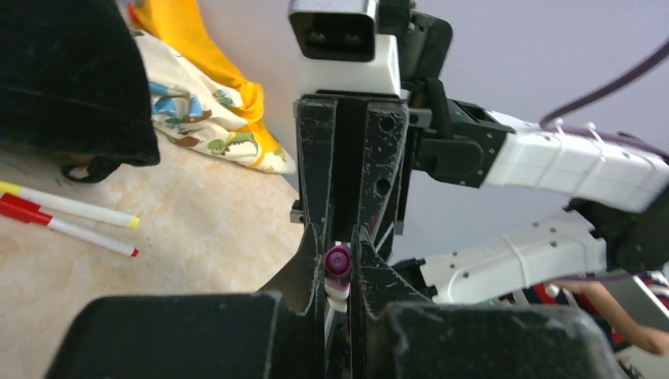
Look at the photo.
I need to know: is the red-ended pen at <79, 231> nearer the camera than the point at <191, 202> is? Yes.
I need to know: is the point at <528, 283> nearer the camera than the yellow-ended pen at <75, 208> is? No.
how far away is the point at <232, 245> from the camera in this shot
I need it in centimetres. 42.9 centimetres.
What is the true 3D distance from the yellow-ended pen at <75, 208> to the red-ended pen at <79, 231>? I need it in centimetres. 2.3 centimetres.
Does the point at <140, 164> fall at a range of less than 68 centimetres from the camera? Yes.
